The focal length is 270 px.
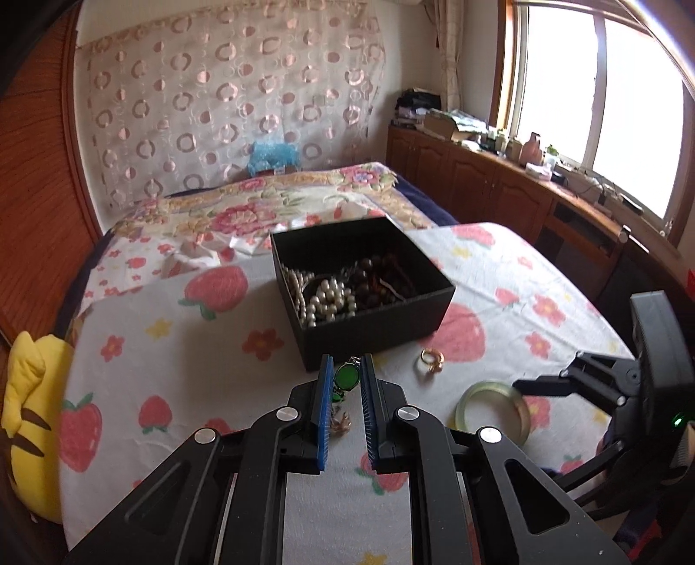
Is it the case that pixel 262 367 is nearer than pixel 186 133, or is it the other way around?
pixel 262 367

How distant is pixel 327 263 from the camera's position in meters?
0.29

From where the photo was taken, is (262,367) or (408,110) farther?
(408,110)

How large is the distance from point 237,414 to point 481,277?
30.7 cm

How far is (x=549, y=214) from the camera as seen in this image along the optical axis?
0.98 m

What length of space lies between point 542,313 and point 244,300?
0.35 m

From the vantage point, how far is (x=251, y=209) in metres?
1.04

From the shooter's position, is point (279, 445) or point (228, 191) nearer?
point (279, 445)

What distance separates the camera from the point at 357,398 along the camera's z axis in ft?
0.63

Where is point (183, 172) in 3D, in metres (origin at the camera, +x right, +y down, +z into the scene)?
(-1.199, -0.903, 1.539)

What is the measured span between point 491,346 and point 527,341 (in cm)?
5.3

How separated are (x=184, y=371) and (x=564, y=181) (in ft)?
5.88

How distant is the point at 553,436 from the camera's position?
0.16 meters

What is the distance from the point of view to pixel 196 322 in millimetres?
235

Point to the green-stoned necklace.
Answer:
(346, 377)

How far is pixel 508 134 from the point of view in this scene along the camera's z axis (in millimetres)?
1382

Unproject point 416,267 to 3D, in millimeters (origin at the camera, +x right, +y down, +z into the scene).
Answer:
(66, -26, 250)

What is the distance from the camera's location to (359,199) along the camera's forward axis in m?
1.14
